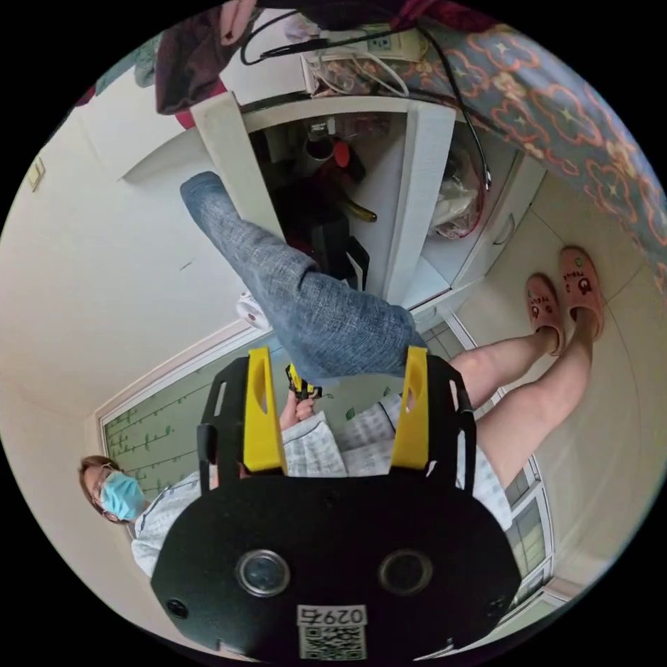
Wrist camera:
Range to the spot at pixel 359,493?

4.3 centimeters

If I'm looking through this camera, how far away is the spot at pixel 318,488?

4.5 centimeters

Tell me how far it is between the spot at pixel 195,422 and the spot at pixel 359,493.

174.0 centimeters

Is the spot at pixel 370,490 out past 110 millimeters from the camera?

No

